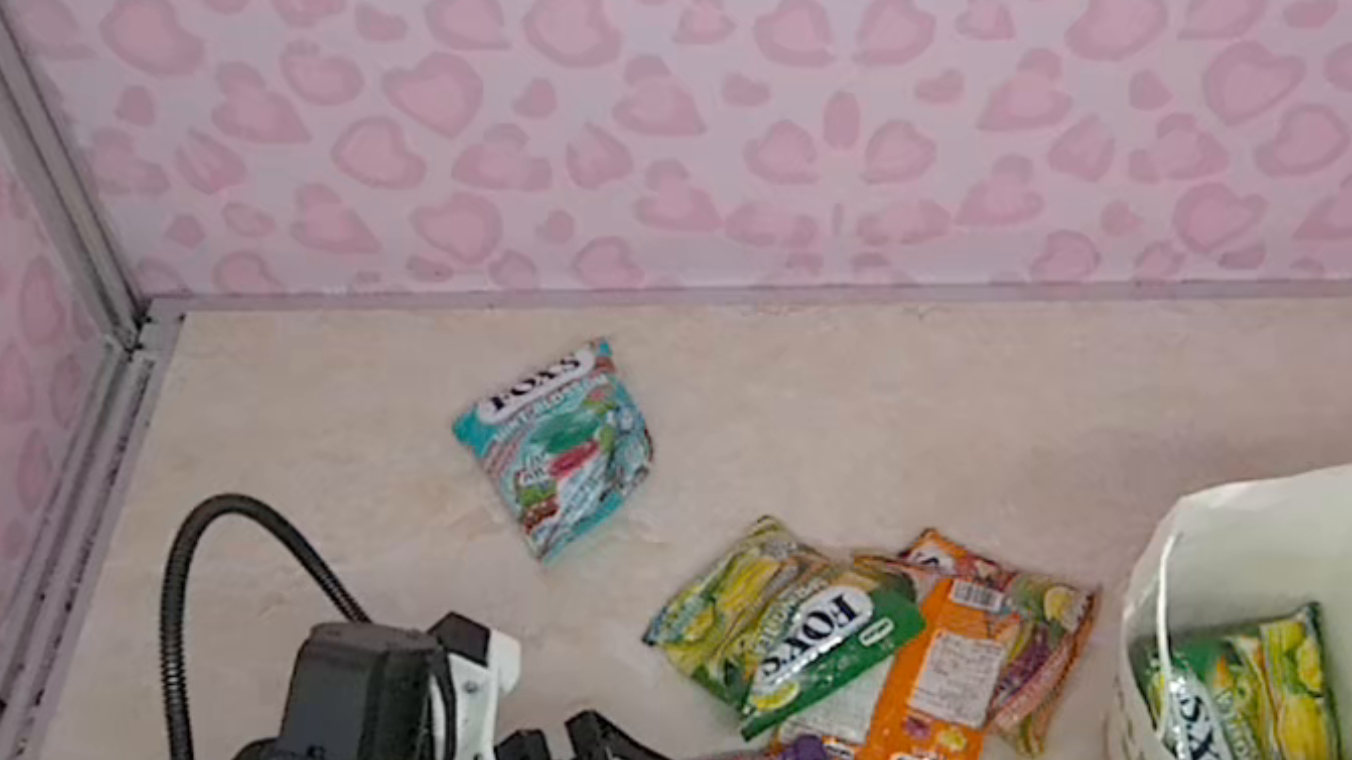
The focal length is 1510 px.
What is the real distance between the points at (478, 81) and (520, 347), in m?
0.213
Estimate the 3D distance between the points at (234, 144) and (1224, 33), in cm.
73.9
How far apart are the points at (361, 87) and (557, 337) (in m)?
0.241
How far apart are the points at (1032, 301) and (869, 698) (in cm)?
42.4
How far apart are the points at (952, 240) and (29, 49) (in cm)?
70.1
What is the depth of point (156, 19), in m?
1.060
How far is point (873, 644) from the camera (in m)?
0.964
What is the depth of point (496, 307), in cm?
124.6
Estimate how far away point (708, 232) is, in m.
1.215
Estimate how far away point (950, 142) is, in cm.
115.2
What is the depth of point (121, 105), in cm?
111.4
